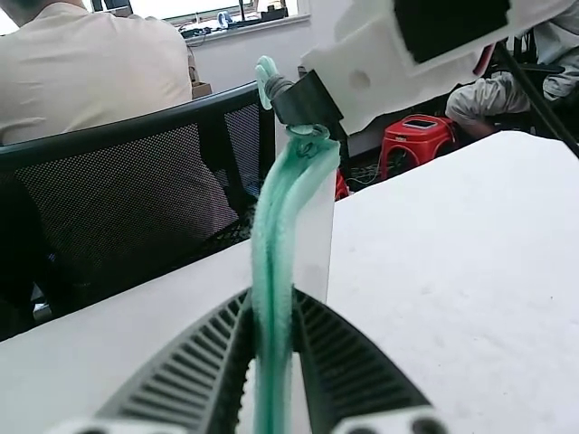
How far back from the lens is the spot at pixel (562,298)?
Approximately 332 mm

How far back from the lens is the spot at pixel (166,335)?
Approximately 421 mm

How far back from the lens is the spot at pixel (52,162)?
Approximately 582 mm

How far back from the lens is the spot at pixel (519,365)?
Approximately 290 mm

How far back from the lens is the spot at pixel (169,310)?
Approximately 456 mm

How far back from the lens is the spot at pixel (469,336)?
Approximately 323 mm

